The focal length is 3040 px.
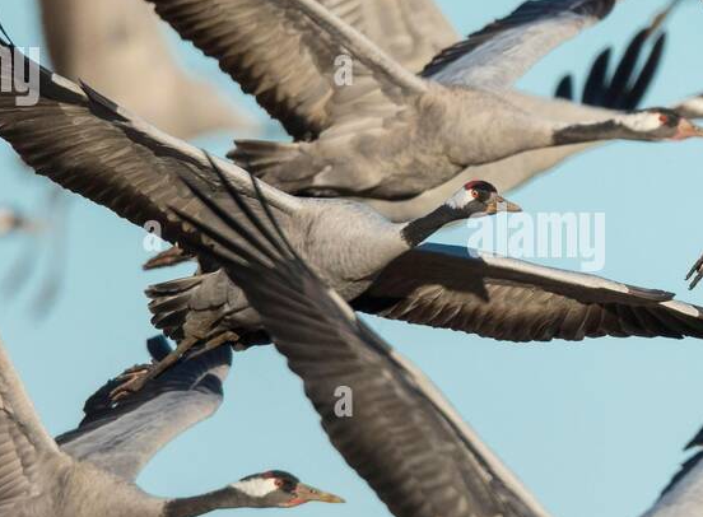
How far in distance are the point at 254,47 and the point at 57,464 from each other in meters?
2.27

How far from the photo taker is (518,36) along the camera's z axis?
15.3 m

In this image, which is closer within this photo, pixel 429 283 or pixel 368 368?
pixel 368 368

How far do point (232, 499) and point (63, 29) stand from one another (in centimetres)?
771

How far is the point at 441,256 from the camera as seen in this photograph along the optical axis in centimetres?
1354

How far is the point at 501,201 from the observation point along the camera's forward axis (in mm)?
13309

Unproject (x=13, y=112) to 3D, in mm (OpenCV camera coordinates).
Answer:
(-1412, -610, 12860)

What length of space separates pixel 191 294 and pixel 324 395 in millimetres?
2187

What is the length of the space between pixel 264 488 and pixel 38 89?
6.58ft

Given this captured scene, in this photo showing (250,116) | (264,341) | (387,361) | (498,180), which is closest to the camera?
(387,361)

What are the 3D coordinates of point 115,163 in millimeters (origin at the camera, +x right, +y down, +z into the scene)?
(-1000, -402, 13005)

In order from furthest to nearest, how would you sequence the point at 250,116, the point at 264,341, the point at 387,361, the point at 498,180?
the point at 250,116, the point at 498,180, the point at 264,341, the point at 387,361

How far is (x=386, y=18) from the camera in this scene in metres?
16.3

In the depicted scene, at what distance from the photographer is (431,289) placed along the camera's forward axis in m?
14.0

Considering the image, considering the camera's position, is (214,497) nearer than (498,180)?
Yes

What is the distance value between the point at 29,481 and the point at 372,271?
1.68m

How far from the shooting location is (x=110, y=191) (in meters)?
13.1

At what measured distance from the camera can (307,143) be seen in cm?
1401

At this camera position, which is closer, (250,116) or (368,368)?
(368,368)

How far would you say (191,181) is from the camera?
12615mm

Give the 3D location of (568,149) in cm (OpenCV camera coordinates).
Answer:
(128, -64, 1790)

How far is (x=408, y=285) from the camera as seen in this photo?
46.0 ft

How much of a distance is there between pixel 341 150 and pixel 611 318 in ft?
4.88
